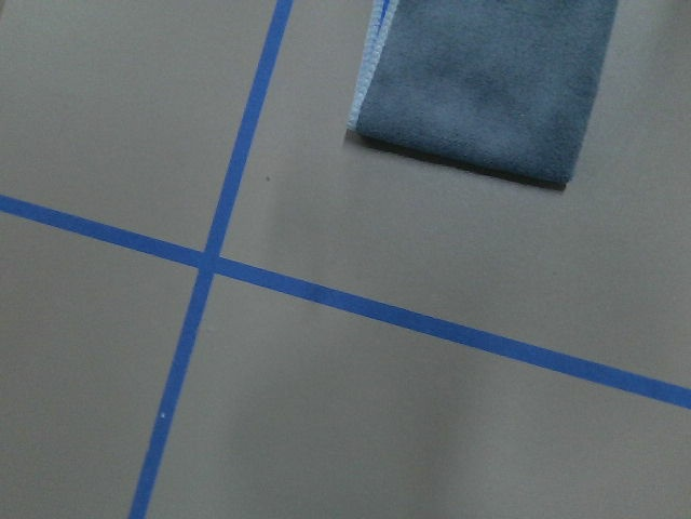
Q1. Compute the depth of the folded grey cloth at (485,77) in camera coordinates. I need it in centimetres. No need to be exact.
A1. ~27 cm

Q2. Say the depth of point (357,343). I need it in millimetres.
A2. ~279 mm

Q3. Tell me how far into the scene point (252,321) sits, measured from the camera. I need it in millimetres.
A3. ~287 mm

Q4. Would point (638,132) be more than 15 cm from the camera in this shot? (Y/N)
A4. Y

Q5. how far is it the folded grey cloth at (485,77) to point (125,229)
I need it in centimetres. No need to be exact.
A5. ~23 cm

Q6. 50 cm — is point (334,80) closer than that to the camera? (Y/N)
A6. Y

